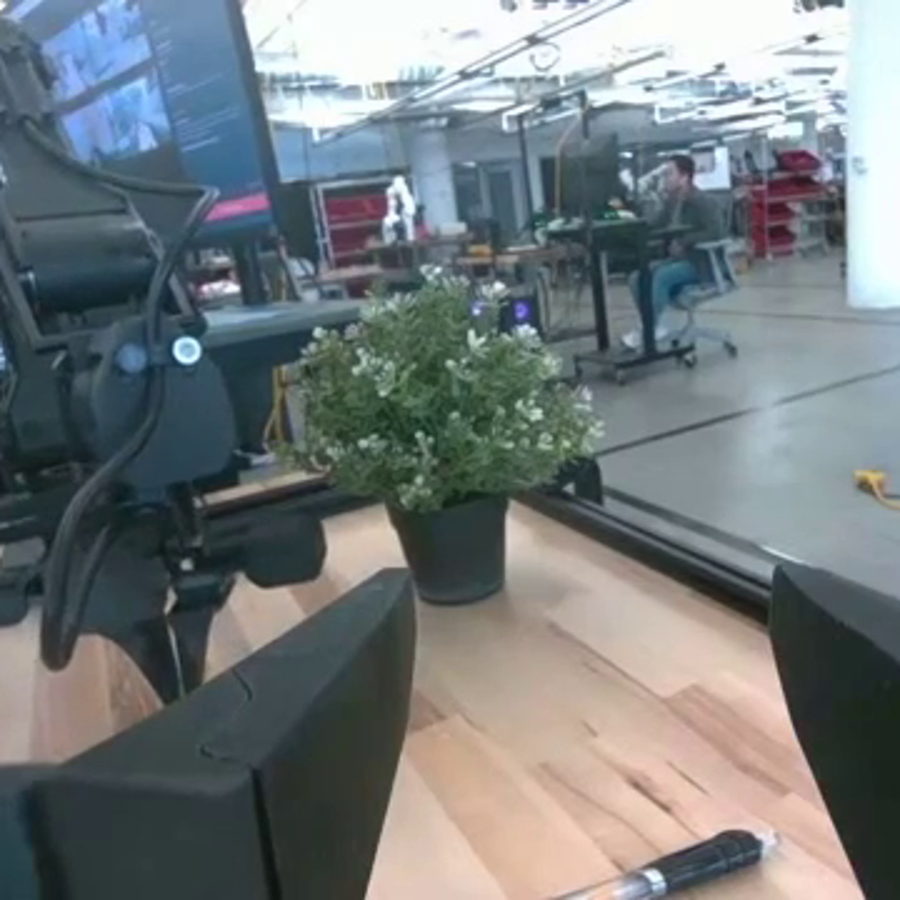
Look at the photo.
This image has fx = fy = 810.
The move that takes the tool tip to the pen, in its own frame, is 3 inches to the right, 8 inches down and 6 inches forward.
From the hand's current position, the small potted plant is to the left.
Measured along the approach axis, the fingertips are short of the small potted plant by 14 inches.
